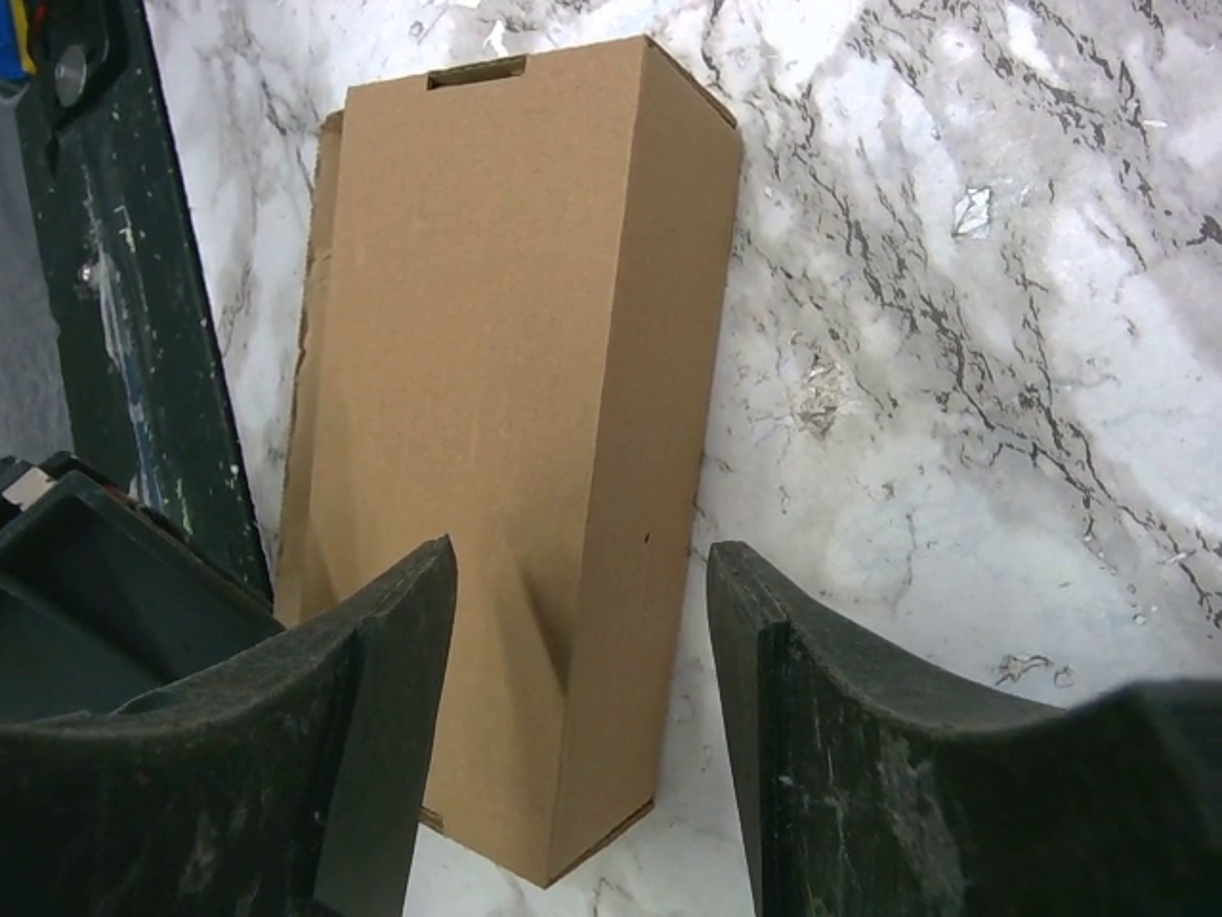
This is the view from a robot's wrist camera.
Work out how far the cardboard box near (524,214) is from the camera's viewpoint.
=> 16.4 cm from the camera.
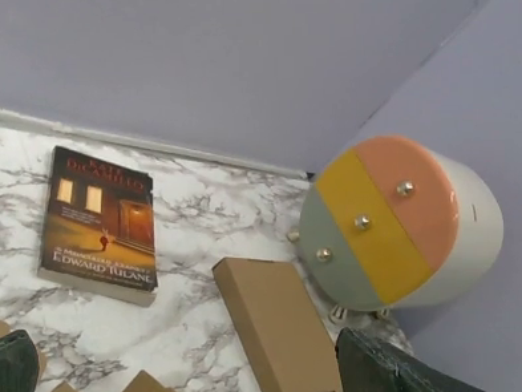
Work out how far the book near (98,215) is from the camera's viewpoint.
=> 60.5 cm from the camera.
